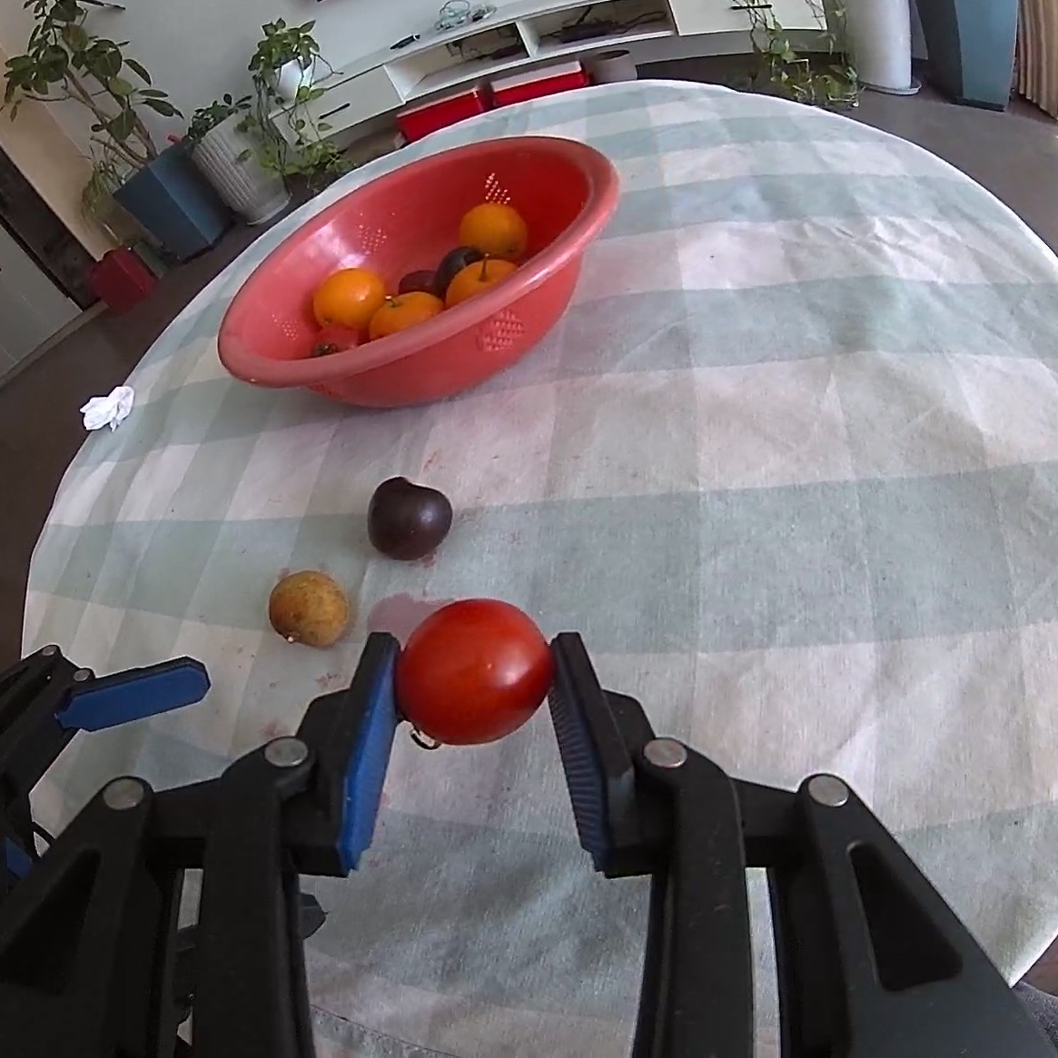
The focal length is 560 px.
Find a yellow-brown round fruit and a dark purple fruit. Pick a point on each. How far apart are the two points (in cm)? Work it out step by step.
Yellow-brown round fruit: pixel (305, 605), depth ~ 17.9 cm
Dark purple fruit: pixel (411, 519), depth ~ 18.7 cm
Offset across the image ~ 4.6 cm
Depth offset = 18.7 - 17.9 = 0.8 cm
Straight-line distance = sqrt(offset across the image**2 + depth offset**2) = sqrt(4.6**2 + 0.8**2) = 4.7 cm
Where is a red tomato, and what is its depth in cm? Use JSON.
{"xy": [471, 674], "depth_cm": 10.6}
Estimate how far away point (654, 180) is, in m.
0.28
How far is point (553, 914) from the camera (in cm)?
11.7
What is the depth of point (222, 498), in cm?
26.8
